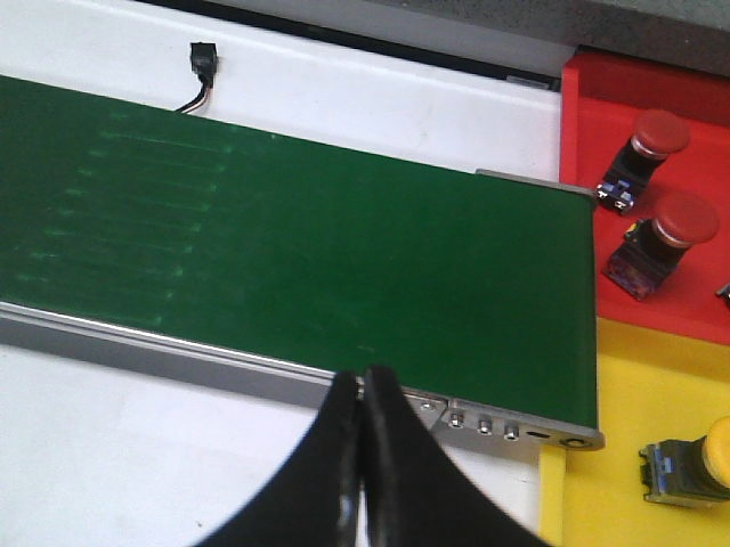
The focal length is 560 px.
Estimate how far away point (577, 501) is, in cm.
32.7
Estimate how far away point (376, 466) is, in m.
0.08
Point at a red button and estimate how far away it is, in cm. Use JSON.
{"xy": [659, 131], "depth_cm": 37.9}
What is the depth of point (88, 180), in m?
0.33
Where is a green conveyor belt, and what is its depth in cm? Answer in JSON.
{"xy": [151, 219], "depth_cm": 32.1}
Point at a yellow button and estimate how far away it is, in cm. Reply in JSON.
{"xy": [715, 450], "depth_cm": 27.4}
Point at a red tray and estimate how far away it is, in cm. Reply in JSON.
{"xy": [607, 88], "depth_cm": 48.6}
